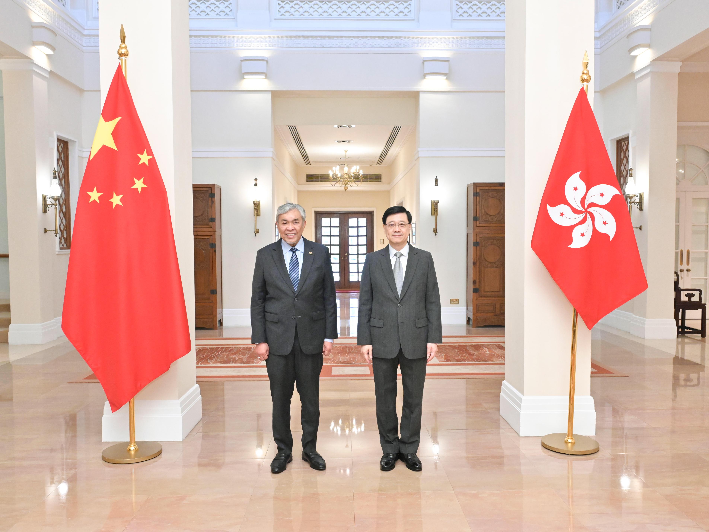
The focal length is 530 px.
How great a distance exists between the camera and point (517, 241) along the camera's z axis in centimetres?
427

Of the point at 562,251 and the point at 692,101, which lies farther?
the point at 692,101

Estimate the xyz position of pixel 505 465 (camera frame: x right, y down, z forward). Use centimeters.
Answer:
(101, 133, 356)

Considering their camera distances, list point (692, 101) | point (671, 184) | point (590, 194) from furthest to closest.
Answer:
point (692, 101)
point (671, 184)
point (590, 194)

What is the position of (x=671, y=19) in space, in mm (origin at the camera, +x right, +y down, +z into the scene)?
(4329, -3364, 7296)

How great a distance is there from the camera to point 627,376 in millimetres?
5776

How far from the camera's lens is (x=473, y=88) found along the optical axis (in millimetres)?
9705

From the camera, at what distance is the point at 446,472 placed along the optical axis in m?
3.45

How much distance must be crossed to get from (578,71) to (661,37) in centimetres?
467

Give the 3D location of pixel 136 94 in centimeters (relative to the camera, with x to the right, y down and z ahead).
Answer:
(-164, -129, 396)

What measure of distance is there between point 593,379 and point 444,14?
695 cm

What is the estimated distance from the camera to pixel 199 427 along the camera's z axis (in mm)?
4322

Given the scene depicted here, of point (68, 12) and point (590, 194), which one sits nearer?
point (590, 194)

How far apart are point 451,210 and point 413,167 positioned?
1402 mm

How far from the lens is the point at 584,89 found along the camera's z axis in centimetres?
376

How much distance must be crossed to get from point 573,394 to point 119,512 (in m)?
3.04

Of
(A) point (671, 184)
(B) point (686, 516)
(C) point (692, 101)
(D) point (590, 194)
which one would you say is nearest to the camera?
(B) point (686, 516)

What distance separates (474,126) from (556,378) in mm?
6681

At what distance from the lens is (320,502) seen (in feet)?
9.97

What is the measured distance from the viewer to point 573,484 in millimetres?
3277

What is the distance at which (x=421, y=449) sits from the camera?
3.84 m

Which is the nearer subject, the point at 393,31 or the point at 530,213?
the point at 530,213

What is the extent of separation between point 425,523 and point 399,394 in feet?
7.77
